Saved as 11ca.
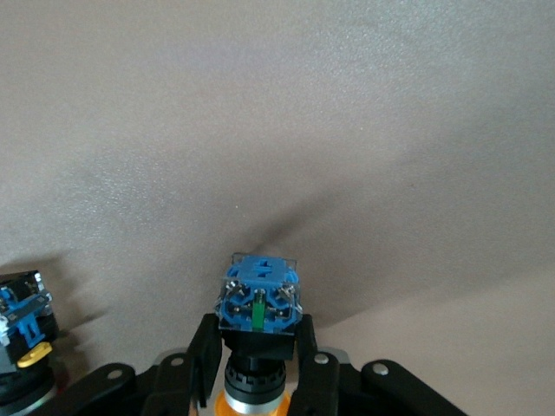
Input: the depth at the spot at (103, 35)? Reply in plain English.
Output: That's 14.2 cm.
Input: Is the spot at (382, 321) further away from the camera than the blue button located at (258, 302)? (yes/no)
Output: yes
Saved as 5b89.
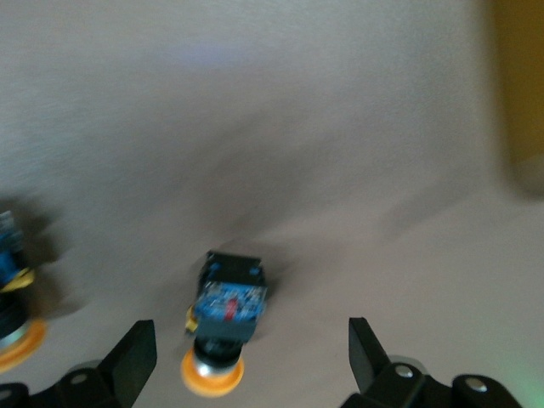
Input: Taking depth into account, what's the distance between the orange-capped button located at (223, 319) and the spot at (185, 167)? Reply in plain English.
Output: 8.4 cm or so.
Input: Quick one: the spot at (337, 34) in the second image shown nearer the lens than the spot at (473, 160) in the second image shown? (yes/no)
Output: yes
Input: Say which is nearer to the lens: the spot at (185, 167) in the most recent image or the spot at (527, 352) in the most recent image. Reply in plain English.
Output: Should be the spot at (185, 167) in the most recent image.
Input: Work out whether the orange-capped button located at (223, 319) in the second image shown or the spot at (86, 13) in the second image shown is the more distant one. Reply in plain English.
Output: Probably the orange-capped button located at (223, 319) in the second image shown.
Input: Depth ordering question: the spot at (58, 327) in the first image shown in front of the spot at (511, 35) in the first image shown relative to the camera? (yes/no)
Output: no
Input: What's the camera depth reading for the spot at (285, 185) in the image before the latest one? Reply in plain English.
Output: 15.6 cm or so.
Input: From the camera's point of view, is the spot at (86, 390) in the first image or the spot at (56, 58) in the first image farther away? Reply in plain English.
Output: The spot at (56, 58) in the first image is farther.
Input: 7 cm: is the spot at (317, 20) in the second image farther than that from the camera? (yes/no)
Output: yes
